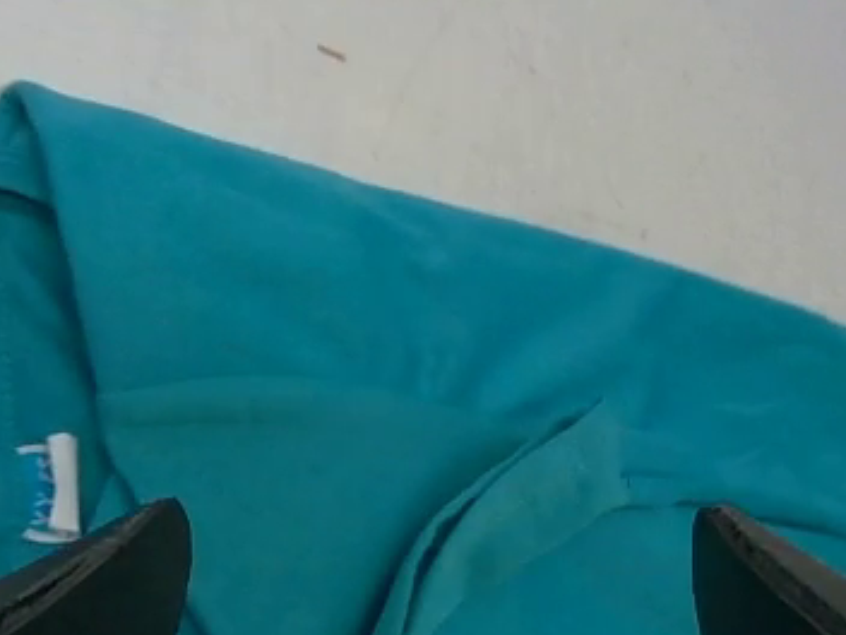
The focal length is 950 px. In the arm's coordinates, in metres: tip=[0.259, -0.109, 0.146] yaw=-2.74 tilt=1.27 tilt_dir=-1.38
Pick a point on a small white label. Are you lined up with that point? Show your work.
Small white label: at (46, 487)
Where the gripper would land if it went straight down: (180, 600)
Offset right in the picture ≈ -0.039 m
Offset up in the picture ≈ 0.023 m
Picture right, in the arm's axes = (cos(yaw), sin(yaw)) = (cos(-2.74), sin(-2.74)) = (-0.920, -0.391)
Picture up, in the arm's axes = (-sin(yaw), cos(yaw)) = (0.391, -0.920)
Move = offset right × picture right + offset up × picture up = -0.039 × (-0.920, -0.391) + 0.023 × (0.391, -0.920) = (0.045, -0.006) m
Target = tip + move = (0.259, -0.109) + (0.045, -0.006) = (0.304, -0.115) m
Distance to move = √(0.045² + (-0.006)²) = 0.045 m
Lined up (within 0.02 m)? 0.045 ≥ 0.02, so no
